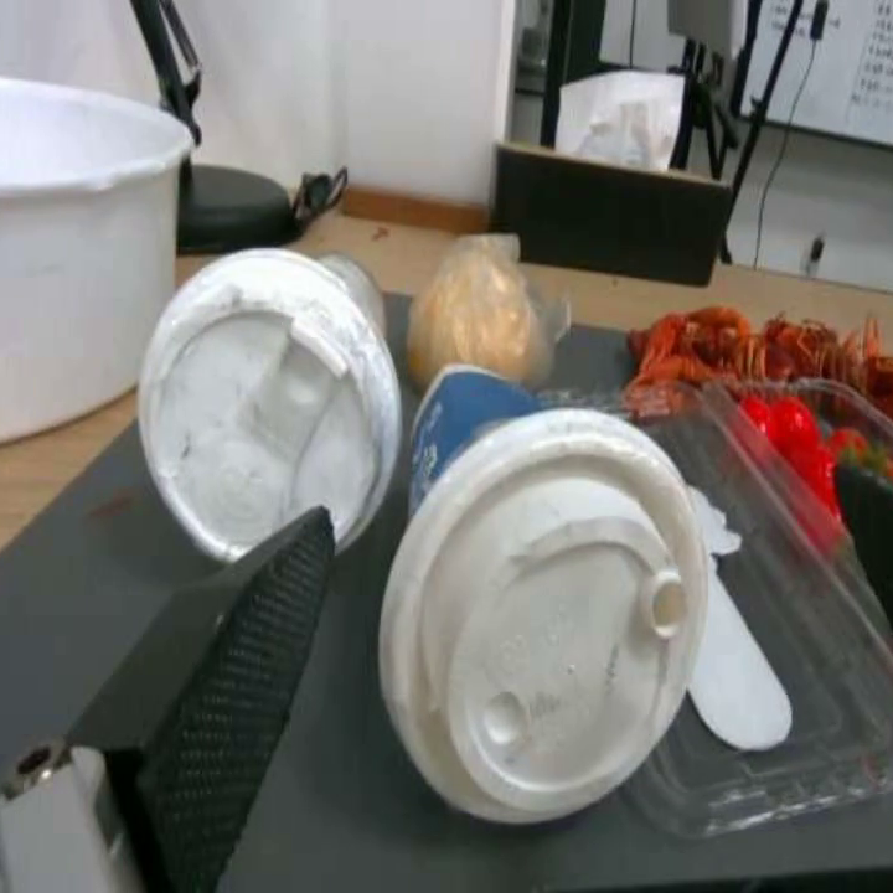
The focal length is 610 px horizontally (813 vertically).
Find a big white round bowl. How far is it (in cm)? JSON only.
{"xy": [93, 289], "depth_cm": 27.1}
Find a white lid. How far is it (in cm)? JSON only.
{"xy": [271, 398], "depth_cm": 19.8}
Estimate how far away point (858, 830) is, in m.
0.18
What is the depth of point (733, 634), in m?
0.23
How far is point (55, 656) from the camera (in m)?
0.19
